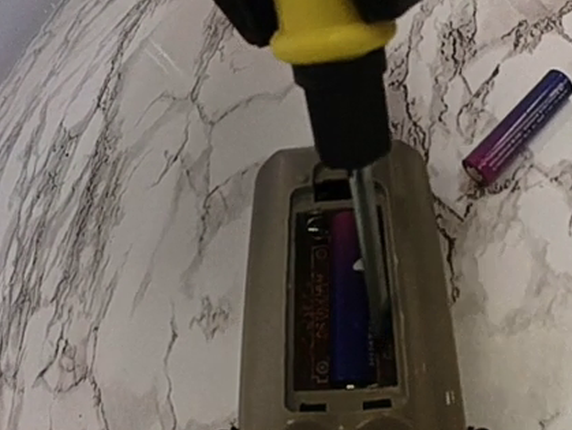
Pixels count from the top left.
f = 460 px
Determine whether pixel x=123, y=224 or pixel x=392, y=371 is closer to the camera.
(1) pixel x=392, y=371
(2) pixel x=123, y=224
(1) pixel x=392, y=371
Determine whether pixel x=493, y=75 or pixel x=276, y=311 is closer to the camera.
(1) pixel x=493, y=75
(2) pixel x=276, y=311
(2) pixel x=276, y=311
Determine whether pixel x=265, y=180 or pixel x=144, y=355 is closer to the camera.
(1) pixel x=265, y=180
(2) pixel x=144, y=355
(1) pixel x=265, y=180
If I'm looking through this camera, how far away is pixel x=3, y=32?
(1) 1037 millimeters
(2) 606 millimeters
(2) 606 millimeters
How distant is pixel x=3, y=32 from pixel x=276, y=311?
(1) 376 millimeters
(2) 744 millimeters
(2) 744 millimeters
